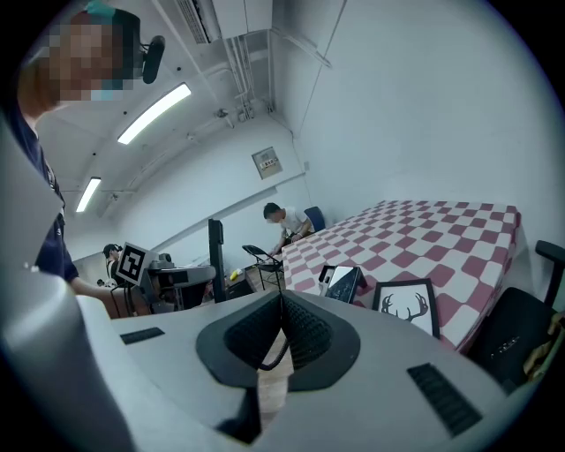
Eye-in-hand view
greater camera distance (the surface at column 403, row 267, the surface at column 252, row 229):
The surface at column 252, row 229.
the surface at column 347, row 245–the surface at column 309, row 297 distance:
2.1 feet.
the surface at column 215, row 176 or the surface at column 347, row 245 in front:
The surface at column 347, row 245.
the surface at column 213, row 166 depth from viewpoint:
8.4 feet.
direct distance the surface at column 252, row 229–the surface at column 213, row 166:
5.4 feet.
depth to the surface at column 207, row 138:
8.1 feet.
